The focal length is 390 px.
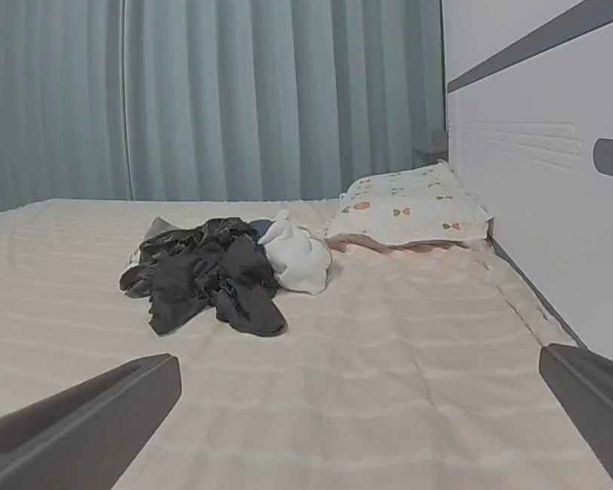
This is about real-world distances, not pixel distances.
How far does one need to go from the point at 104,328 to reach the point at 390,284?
528 millimetres

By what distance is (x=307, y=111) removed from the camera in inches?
72.92

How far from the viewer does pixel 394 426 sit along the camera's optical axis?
0.408m

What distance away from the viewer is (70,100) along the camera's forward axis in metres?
2.100

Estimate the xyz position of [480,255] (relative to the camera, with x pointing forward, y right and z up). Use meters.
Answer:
(0.818, 0.377, -0.033)

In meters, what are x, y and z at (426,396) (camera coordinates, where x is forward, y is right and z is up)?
(0.446, 0.136, -0.182)

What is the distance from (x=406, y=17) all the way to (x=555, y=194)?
1.520 metres

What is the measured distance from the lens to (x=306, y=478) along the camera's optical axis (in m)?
0.355

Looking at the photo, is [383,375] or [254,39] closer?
[383,375]

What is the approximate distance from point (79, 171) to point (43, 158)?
329mm

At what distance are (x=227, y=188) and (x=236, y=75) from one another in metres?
0.588

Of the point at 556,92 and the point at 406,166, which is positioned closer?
the point at 556,92

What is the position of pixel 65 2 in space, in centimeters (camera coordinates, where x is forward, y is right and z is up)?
(191.7, -153.4, 139.2)

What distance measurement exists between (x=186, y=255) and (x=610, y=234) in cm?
73.3

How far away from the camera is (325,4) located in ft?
5.473

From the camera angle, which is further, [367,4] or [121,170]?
[121,170]

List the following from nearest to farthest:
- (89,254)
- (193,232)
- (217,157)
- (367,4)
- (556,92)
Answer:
(556,92) < (193,232) < (89,254) < (367,4) < (217,157)

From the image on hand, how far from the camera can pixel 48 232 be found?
127.0cm

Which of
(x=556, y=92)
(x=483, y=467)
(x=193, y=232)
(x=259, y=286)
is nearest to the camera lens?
(x=483, y=467)

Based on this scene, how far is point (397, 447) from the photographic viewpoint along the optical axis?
1.237 feet

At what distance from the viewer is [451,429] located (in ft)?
1.275

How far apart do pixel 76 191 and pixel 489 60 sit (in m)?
2.388

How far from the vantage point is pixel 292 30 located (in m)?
1.735
